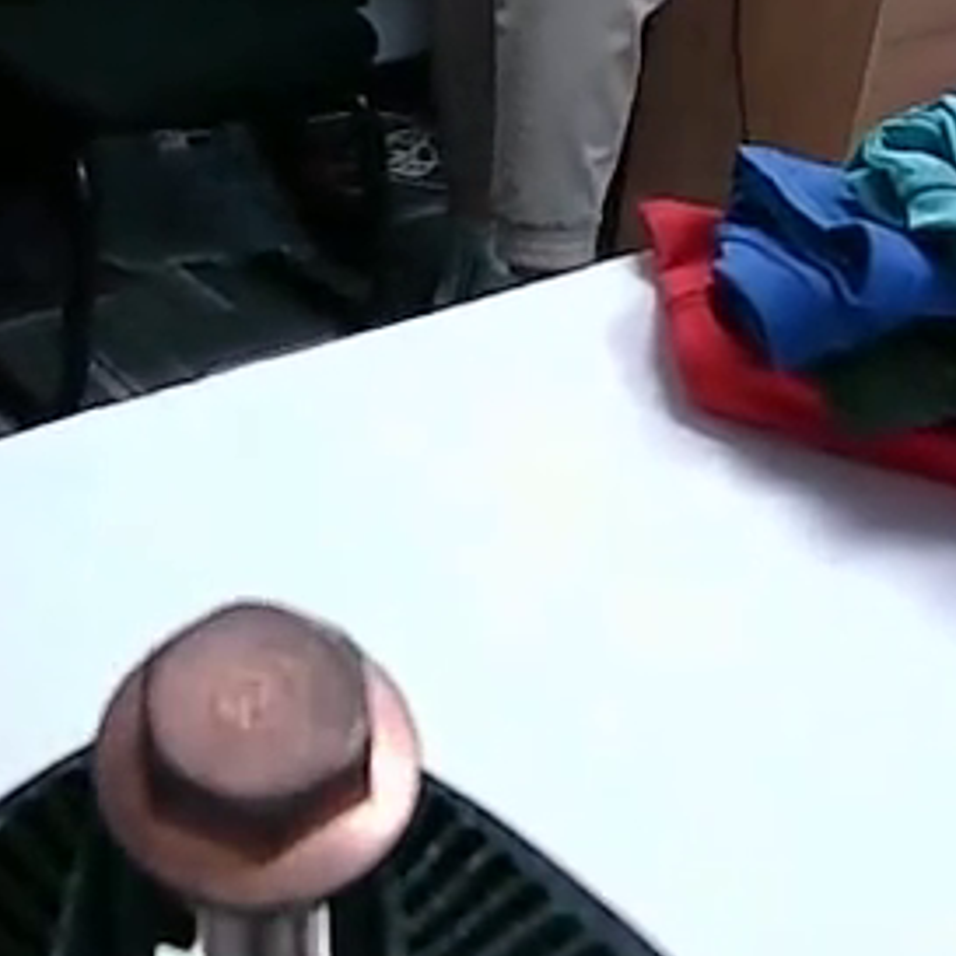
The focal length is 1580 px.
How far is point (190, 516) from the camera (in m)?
0.42
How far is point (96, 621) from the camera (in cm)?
38.8
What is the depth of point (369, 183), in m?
2.05
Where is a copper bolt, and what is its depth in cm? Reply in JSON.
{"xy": [257, 747], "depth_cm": 10.9}
